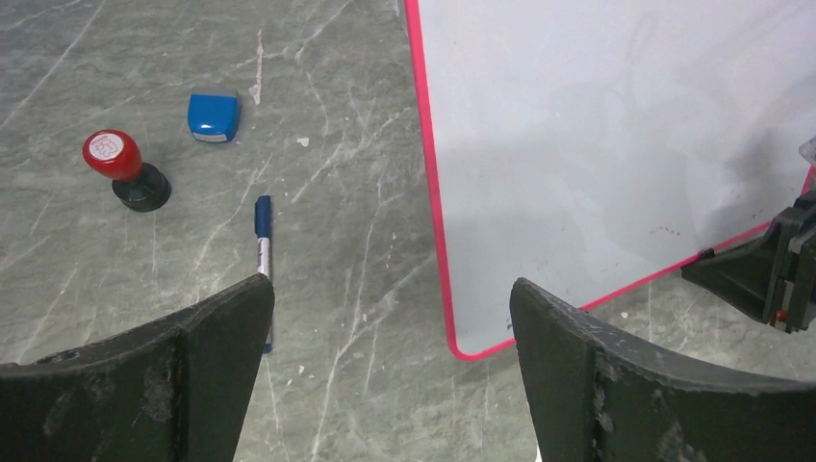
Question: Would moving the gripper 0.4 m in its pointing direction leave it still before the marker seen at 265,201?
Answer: No

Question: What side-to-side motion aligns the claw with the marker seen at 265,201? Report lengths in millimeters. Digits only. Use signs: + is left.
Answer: 126

